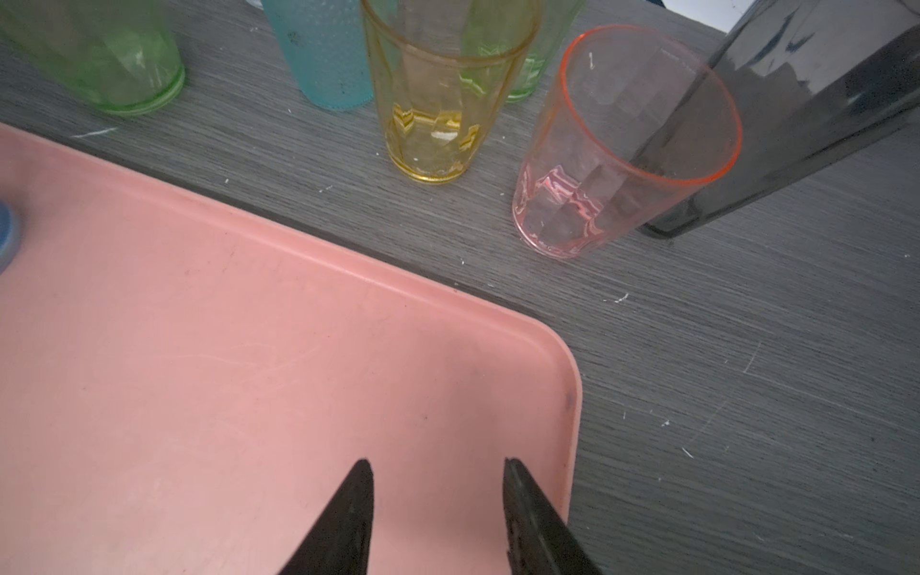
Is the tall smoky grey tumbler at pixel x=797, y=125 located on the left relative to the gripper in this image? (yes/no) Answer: No
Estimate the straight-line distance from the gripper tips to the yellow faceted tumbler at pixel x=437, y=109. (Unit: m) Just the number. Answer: 0.147
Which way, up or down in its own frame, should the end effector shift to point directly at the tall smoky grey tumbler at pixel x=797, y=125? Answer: up
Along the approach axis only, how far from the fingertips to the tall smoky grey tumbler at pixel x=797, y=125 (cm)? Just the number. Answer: 9.0
